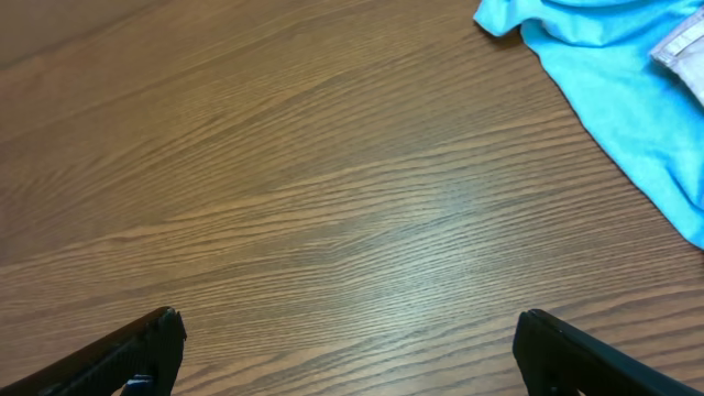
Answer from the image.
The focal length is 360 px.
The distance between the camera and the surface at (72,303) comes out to 41.2 centimeters.
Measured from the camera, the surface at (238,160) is 41.1 centimeters away.
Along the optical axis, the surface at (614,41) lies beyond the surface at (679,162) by 4.9 centimeters.
